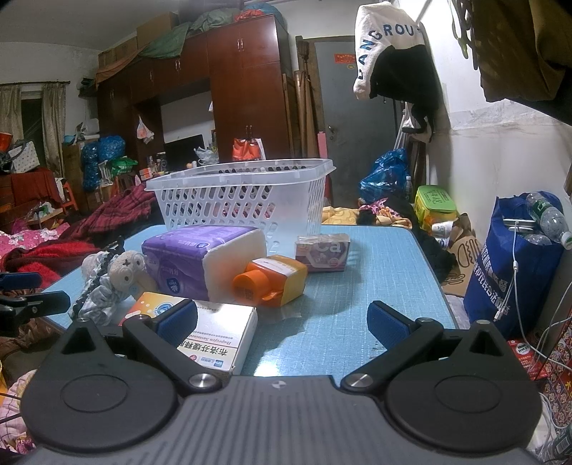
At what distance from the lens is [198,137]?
2.901 m

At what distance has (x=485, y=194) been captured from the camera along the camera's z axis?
2.472ft

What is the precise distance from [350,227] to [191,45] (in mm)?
2952

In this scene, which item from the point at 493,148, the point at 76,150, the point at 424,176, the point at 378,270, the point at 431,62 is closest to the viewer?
the point at 378,270

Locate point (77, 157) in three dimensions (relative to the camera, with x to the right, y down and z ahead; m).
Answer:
(-2.738, -1.084, 2.608)

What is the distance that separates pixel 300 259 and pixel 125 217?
1.290 m

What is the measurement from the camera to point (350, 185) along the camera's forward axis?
2.734m

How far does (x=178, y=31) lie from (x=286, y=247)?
320.1 centimetres

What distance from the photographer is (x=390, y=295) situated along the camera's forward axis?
0.273 metres

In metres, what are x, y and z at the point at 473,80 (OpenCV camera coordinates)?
(0.708, -0.594, 0.671)

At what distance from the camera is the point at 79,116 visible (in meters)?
2.683

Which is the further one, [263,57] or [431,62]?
[263,57]

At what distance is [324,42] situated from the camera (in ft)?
7.363

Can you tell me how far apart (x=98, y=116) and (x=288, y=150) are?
9.230 ft

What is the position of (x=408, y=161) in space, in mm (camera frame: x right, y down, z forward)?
(858, -534, 1645)

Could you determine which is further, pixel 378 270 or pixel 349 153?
pixel 349 153

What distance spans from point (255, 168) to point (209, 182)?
0.577 ft

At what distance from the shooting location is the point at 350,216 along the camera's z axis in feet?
4.135

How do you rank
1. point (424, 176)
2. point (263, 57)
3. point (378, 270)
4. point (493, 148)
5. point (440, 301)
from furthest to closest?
point (263, 57)
point (424, 176)
point (493, 148)
point (378, 270)
point (440, 301)

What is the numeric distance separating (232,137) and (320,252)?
252.2 centimetres

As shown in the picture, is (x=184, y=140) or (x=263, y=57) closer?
(x=263, y=57)

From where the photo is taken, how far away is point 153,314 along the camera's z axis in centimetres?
21.6

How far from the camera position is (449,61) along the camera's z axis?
833mm
